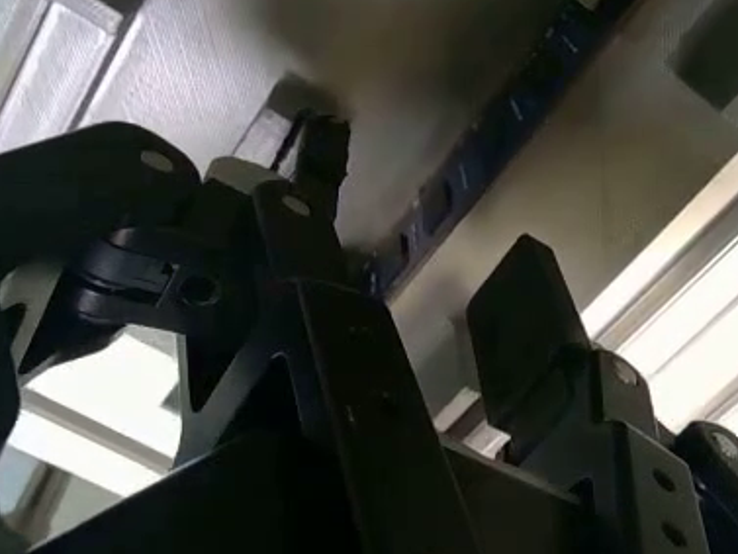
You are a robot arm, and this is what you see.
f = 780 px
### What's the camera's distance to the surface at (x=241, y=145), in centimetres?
15.6 centimetres

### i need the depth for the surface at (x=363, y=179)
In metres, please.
0.165 metres

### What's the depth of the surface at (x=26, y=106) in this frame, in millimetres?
153 millimetres

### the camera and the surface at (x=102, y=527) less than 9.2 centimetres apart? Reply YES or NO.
YES

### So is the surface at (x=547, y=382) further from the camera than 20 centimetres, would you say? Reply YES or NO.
NO

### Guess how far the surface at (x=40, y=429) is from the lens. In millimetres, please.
214 millimetres

